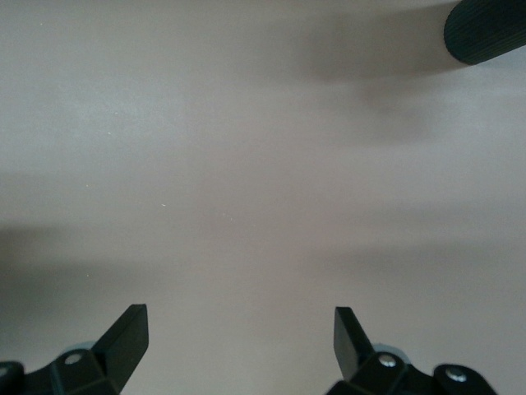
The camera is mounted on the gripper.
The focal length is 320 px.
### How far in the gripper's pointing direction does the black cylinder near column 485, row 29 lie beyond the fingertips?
Still 0.249 m.

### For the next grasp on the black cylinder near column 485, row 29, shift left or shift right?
Confirmed: right.

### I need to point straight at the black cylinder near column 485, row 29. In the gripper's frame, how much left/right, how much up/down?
It's 0.283 m to the right and 0.240 m up in the gripper's frame.

